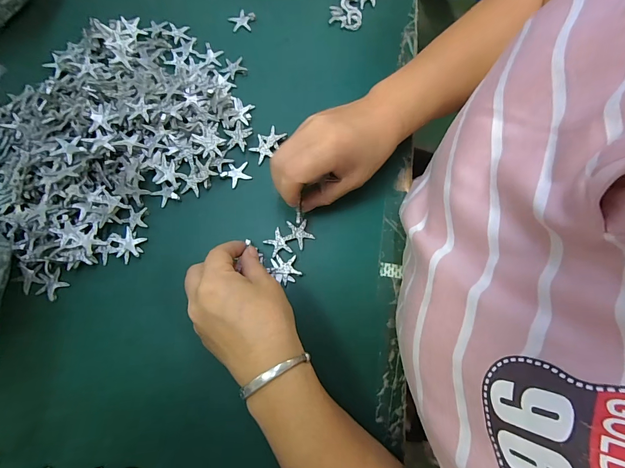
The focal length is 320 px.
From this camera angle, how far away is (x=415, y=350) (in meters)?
0.186

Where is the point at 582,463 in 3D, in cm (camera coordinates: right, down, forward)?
(8.8, 7.5, 10.5)

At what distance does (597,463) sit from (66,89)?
45.8 cm

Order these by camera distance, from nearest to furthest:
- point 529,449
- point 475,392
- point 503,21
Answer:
point 529,449 < point 475,392 < point 503,21

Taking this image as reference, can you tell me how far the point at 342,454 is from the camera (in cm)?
19.9

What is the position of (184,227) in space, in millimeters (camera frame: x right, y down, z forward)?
(-125, -7, 315)

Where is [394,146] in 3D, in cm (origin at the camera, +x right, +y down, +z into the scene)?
(7.1, -7.6, 28.1)

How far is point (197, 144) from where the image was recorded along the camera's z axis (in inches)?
12.55

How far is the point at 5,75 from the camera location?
343 millimetres

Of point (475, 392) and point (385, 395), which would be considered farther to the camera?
point (385, 395)

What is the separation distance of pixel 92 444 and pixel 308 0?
496mm

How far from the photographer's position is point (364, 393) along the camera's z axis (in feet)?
0.922

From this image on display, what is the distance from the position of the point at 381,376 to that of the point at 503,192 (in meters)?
0.186

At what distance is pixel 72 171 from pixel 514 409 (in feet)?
1.176

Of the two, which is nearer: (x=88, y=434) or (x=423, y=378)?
(x=423, y=378)

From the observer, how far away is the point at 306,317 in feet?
0.972

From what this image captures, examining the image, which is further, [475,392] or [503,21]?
[503,21]

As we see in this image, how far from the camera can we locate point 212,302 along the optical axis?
8.63 inches

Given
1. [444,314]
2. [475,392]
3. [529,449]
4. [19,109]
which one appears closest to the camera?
[529,449]

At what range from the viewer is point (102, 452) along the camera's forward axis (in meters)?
0.263

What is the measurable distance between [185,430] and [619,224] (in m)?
0.320

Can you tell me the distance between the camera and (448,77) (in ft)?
0.896

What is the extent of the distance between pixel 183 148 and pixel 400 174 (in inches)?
8.69
